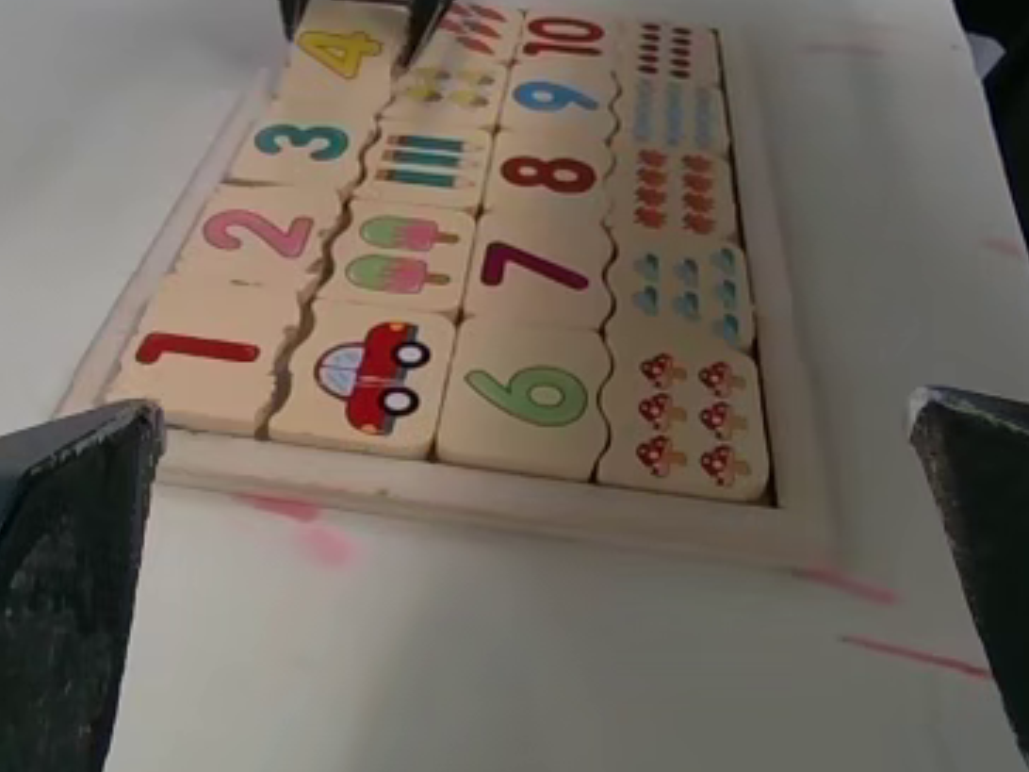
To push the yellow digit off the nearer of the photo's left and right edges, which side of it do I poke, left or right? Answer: Right.
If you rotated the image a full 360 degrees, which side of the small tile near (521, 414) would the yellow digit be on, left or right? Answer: Left.
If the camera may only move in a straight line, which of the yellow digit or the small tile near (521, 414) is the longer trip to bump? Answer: The yellow digit.
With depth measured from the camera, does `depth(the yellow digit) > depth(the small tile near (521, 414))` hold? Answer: Yes.
